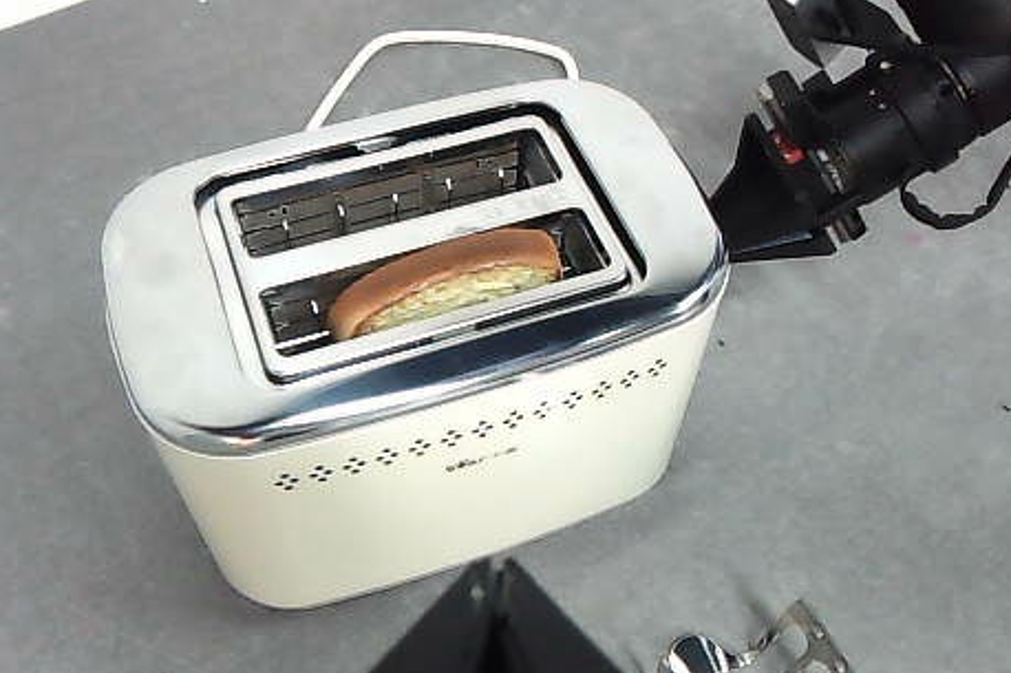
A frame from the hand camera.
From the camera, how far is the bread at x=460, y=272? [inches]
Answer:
That's 15.5in.
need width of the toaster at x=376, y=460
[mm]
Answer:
It's about 246mm across.
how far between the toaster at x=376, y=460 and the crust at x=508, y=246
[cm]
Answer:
Just about 10.1cm.
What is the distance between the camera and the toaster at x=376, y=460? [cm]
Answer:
38.9cm from the camera.
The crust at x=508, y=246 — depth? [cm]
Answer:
The crust at x=508, y=246 sits about 40.5cm away.
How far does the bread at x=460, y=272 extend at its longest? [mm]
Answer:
I'd guess 96mm.
